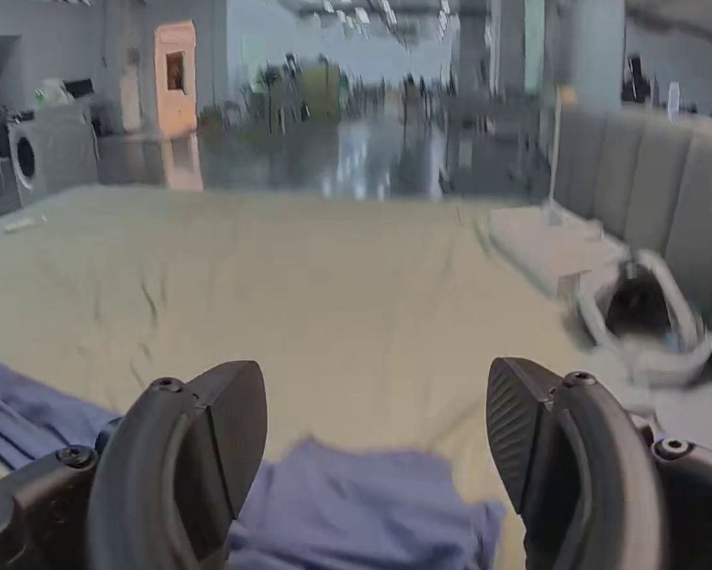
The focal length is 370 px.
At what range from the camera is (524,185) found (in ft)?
10.597

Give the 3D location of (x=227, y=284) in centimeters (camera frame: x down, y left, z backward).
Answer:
(0.5, 24.6, -69.8)

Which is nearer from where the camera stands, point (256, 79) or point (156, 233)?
point (156, 233)

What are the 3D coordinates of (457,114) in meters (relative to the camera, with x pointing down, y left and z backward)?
(-1.502, -0.915, -3.020)

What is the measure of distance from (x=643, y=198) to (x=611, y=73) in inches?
91.78

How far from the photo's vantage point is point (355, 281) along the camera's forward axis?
722 millimetres

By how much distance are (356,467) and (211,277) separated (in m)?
0.495

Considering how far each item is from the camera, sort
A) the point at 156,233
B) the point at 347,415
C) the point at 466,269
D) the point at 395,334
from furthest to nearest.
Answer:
1. the point at 156,233
2. the point at 466,269
3. the point at 395,334
4. the point at 347,415

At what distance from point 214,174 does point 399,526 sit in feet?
12.894

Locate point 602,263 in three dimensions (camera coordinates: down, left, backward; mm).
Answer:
(-22, -481, -632)

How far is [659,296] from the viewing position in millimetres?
513

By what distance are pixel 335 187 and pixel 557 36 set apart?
2976 millimetres

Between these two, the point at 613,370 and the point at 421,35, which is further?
the point at 421,35

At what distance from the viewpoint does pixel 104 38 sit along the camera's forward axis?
17.444ft

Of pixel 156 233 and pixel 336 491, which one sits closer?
pixel 336 491

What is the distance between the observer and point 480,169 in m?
3.701

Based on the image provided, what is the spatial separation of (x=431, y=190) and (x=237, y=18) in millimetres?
5844

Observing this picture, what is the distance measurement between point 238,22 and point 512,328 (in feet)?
25.164

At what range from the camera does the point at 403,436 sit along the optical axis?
414 mm

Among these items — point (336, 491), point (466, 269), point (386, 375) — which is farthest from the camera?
point (466, 269)

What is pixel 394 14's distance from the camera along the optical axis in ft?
18.378

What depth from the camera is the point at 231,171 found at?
12.374ft

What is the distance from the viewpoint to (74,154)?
2308 millimetres
